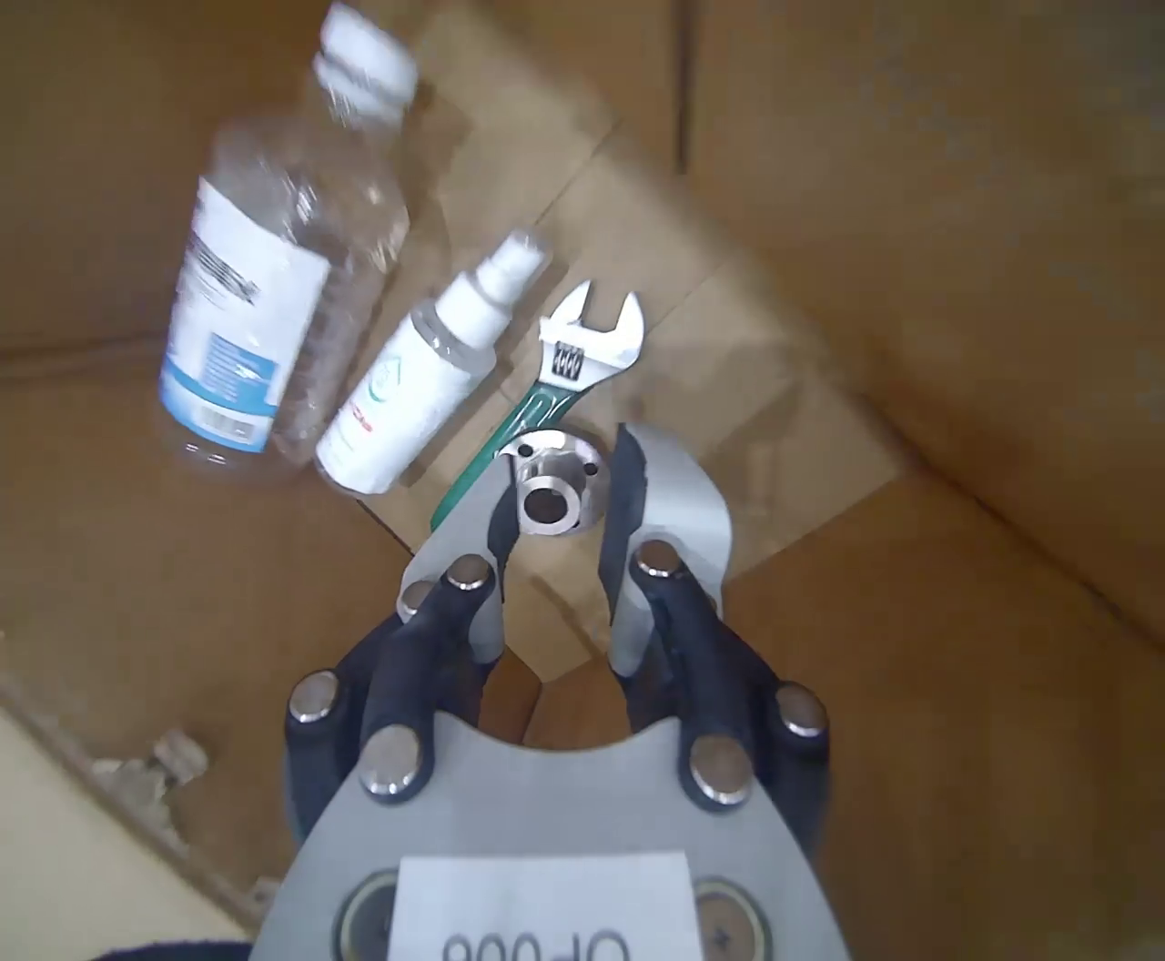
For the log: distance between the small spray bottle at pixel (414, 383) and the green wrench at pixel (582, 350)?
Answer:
6.8cm
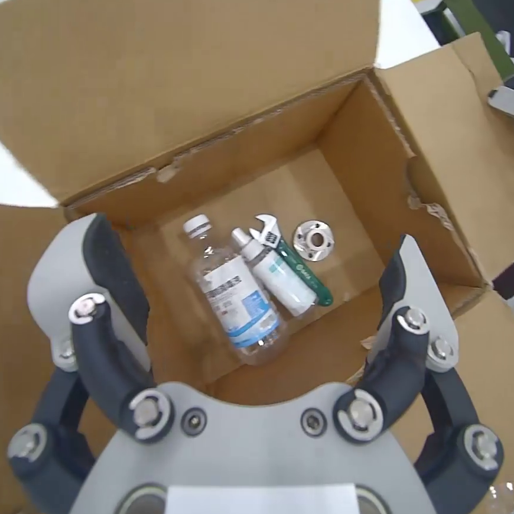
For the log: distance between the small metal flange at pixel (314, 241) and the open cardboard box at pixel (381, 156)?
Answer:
14.1cm
